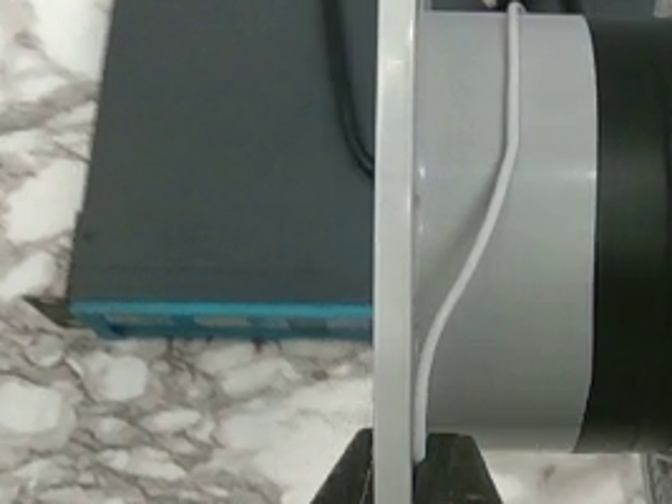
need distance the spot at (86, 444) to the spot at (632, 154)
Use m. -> approximately 0.364m
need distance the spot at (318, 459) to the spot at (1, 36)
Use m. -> approximately 0.281m
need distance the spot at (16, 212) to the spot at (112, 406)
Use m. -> approximately 0.112m
